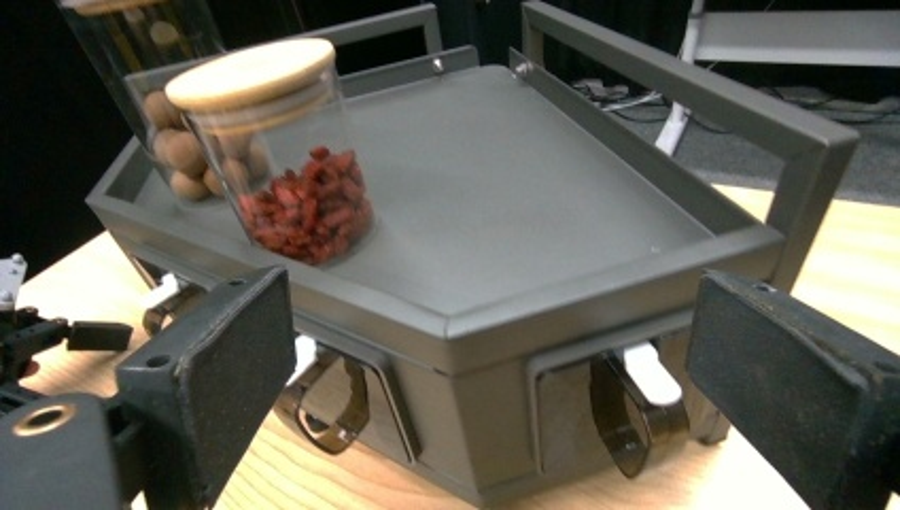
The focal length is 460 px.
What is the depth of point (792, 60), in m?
1.43
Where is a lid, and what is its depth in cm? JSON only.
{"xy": [264, 71], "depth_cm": 17.4}
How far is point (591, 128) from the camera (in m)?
0.27
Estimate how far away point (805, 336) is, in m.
0.07
